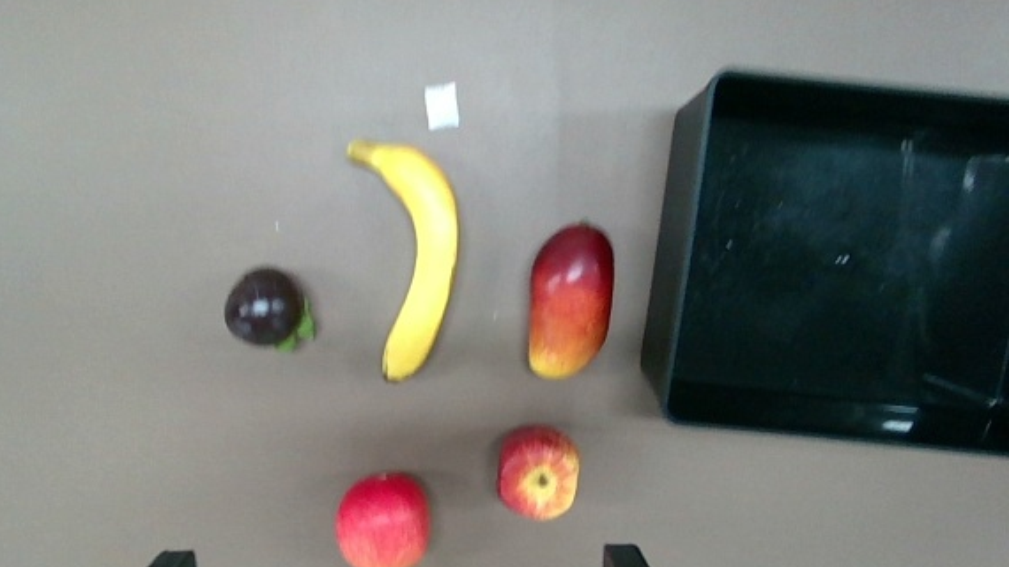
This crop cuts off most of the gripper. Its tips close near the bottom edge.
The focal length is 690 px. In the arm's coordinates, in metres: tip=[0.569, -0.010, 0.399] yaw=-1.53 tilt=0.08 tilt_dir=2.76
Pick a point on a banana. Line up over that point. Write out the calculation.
Banana: at (425, 270)
Going straight down, the gripper lands at: (451, 301)
Error right in the image ≈ -0.018 m
Error up in the image ≈ 0.030 m
Image right, in the arm's axes = (cos(yaw), sin(yaw)) = (cos(-1.53), sin(-1.53)) = (0.041, -0.999)
Image up, in the arm's axes = (-sin(yaw), cos(yaw)) = (0.999, 0.041)
Move = error right · image right + error up · image up = -0.018 · (0.041, -0.999) + 0.030 · (0.999, 0.041) = (0.029, 0.019) m
Target = tip + move = (0.569, -0.010) + (0.029, 0.019) = (0.598, 0.009) m
Length of the move = √(0.029² + 0.019²) = 0.035 m
Lined up before the move (within 0.02 m)? 0.035 ≥ 0.02, so no
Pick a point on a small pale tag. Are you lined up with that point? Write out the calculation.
Small pale tag: at (443, 105)
Going straight down, the gripper lands at: (451, 301)
Error right in the image ≈ -0.004 m
Error up in the image ≈ 0.155 m
Image right, in the arm's axes = (cos(yaw), sin(yaw)) = (cos(-1.53), sin(-1.53)) = (0.041, -0.999)
Image up, in the arm's axes = (-sin(yaw), cos(yaw)) = (0.999, 0.041)
Move = error right · image right + error up · image up = -0.004 · (0.041, -0.999) + 0.155 · (0.999, 0.041) = (0.155, 0.010) m
Target = tip + move = (0.569, -0.010) + (0.155, 0.010) = (0.724, 0.000) m
Length of the move = √(0.155² + 0.010²) = 0.155 m
Lined up (within 0.02 m)? 0.155 ≥ 0.02, so no
